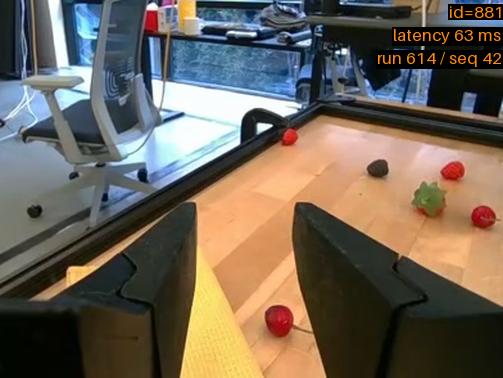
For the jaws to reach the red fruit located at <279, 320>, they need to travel 1.7 inches to the right, 6.8 inches down and 6.0 inches forward.
